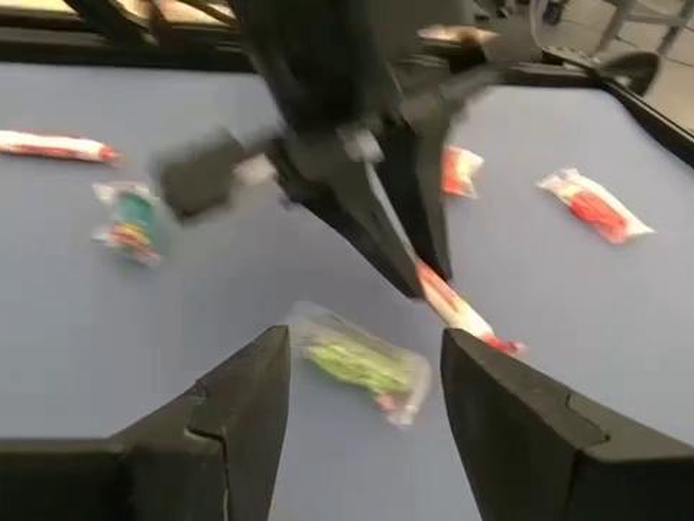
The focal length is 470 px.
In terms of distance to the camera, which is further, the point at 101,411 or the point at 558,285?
the point at 558,285

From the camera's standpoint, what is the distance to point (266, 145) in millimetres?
184

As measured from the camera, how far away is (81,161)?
28.9 centimetres

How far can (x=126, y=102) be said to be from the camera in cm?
34.6

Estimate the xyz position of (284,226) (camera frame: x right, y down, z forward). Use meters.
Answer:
(-0.038, -0.020, 0.281)

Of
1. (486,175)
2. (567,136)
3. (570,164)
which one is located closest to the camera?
(486,175)

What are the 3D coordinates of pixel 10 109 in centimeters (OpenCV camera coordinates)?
(-23.5, -10.5, 31.4)

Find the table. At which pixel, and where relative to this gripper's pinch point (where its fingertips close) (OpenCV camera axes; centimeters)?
(243, 275), offset (-6.1, -1.1, 13.8)

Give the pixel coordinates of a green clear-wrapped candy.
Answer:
(357, 361)

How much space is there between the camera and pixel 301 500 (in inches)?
6.84

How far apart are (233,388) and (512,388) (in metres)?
0.044

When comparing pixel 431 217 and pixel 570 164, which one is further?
pixel 570 164

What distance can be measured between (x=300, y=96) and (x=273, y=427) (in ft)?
0.461

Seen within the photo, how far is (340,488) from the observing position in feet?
0.589

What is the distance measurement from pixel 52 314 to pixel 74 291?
0.015 metres

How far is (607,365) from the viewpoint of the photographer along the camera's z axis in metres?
0.253

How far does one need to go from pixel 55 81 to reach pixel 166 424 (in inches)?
15.21

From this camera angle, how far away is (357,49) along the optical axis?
0.524 feet

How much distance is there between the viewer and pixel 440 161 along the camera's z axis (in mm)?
209
